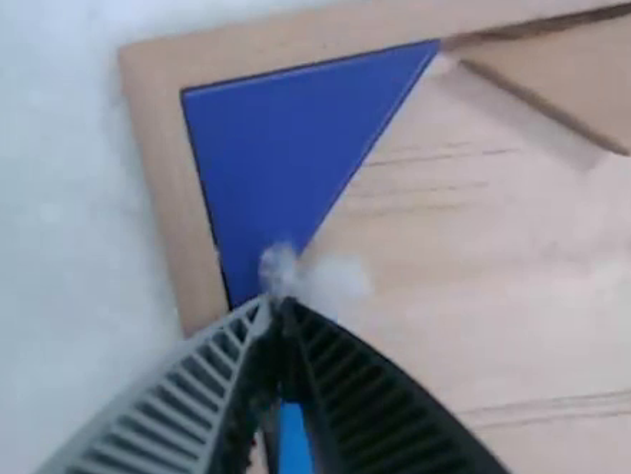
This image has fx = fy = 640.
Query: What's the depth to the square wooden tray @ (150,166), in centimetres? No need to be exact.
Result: About 12 centimetres.
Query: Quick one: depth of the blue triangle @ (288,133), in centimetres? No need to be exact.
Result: Maybe 12 centimetres.
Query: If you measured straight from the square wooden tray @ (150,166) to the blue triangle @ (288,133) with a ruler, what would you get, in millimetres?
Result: Close to 27 millimetres.
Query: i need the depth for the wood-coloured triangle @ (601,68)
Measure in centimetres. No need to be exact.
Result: It's roughly 12 centimetres from the lens.
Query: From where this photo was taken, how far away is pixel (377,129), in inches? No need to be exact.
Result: About 5 inches from the camera.
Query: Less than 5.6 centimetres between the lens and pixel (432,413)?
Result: no
